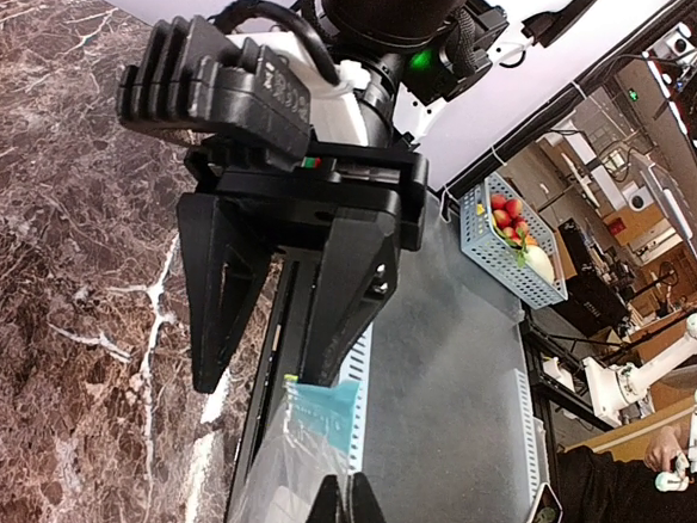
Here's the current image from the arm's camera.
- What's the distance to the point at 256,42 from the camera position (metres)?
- about 0.082 metres
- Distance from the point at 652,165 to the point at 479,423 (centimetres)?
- about 44.7 centimetres
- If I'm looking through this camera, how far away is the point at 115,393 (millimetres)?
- about 260 millimetres
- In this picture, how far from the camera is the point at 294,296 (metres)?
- about 0.432 metres
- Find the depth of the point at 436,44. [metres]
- about 0.205 metres
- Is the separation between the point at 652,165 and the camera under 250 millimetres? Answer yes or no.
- no
